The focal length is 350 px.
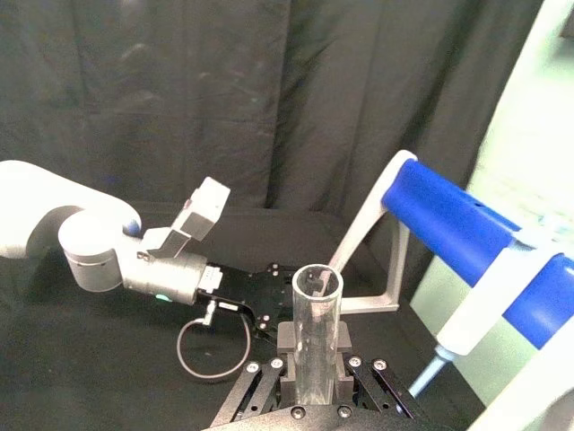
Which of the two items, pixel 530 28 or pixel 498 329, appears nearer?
pixel 530 28

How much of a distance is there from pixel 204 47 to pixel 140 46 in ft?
0.387

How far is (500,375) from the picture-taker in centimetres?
77.6

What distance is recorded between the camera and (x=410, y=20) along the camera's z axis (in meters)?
0.701

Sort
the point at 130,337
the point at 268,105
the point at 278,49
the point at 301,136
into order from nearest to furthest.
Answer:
1. the point at 130,337
2. the point at 278,49
3. the point at 268,105
4. the point at 301,136

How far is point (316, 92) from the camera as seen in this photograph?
75.4cm

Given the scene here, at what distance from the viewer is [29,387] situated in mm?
378

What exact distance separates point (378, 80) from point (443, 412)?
2.044ft

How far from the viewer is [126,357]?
431 mm

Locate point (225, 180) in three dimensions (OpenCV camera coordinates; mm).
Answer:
(-139, -81, 812)

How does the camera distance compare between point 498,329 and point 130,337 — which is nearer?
point 130,337

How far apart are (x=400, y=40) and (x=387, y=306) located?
53.1 centimetres

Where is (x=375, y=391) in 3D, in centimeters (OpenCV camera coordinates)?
(3.6, 7.1, 14.1)

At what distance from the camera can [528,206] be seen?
0.735m

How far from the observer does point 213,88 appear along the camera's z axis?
2.313 ft

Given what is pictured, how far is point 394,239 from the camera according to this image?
543 mm

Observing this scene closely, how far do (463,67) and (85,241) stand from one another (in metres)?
0.785
